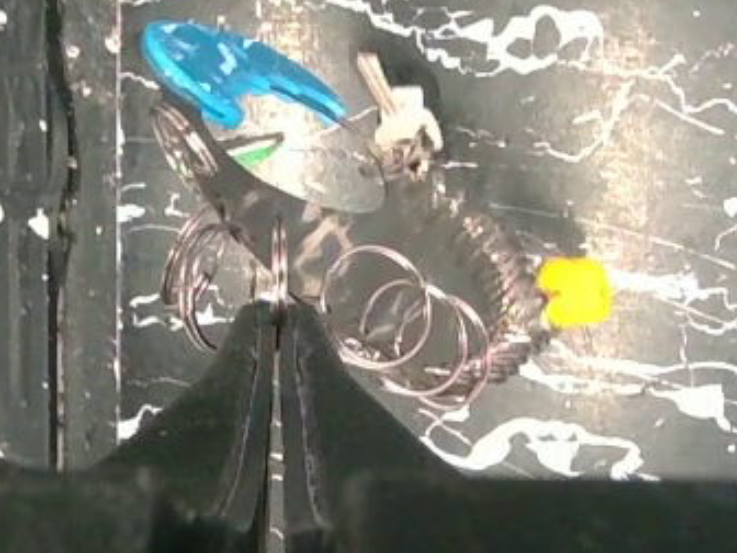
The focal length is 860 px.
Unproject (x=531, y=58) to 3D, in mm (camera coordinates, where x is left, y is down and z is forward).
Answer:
(-64, -87, 343)

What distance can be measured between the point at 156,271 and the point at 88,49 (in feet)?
0.35

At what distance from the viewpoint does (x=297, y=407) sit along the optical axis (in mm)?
99

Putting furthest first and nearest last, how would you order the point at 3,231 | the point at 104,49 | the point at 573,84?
the point at 3,231
the point at 104,49
the point at 573,84

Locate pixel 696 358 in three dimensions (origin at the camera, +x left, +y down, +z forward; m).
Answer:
(-0.131, 0.032, 0.362)

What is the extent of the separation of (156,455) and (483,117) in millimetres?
290

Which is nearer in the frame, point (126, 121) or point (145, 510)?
point (145, 510)

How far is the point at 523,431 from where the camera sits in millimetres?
379

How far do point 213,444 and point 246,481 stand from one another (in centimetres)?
1.0

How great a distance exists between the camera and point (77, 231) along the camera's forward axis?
0.40m

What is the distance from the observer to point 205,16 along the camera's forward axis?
357mm

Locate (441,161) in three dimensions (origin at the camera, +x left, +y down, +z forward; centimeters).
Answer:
(-3.0, -4.8, 35.8)

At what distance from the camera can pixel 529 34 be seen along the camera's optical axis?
34.1 centimetres

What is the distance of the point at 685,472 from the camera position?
14.70 inches

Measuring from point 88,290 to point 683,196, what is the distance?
264 mm

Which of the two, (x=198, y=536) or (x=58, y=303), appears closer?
(x=198, y=536)

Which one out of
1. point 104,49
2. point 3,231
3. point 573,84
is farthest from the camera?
point 3,231

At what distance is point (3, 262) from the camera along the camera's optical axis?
0.40 m

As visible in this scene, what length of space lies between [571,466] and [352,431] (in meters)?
0.31

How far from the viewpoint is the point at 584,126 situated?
34.7cm

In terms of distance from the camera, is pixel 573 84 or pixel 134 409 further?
pixel 134 409

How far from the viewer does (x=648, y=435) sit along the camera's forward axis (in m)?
0.37
